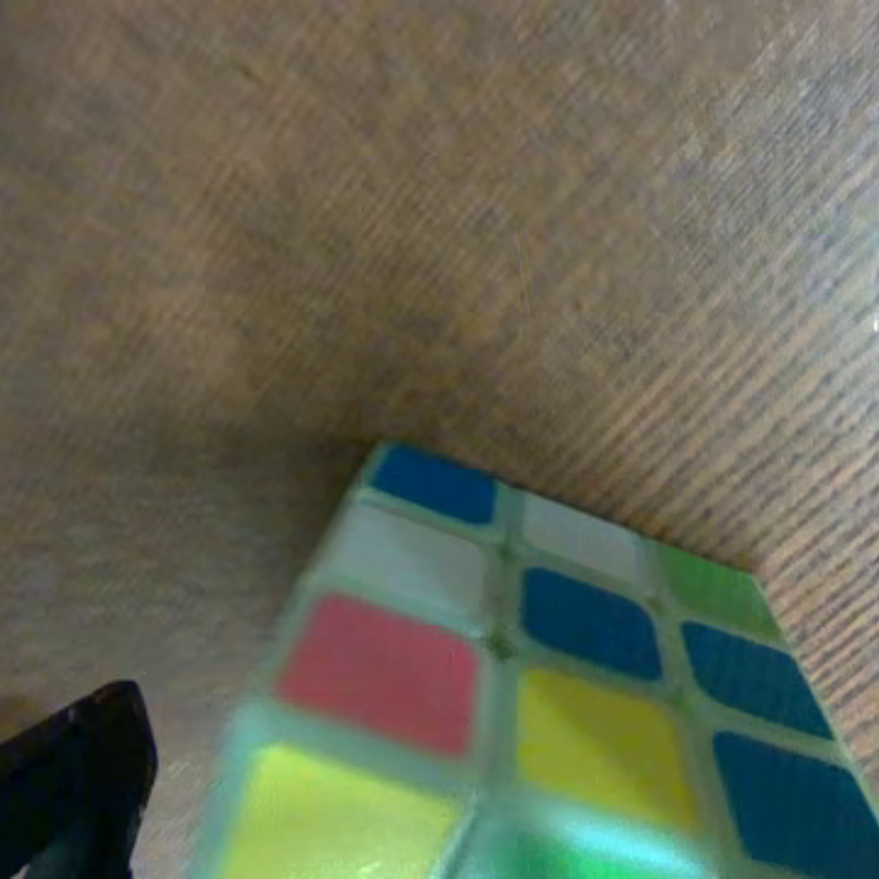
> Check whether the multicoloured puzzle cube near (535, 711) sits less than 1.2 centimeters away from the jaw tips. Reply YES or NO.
NO
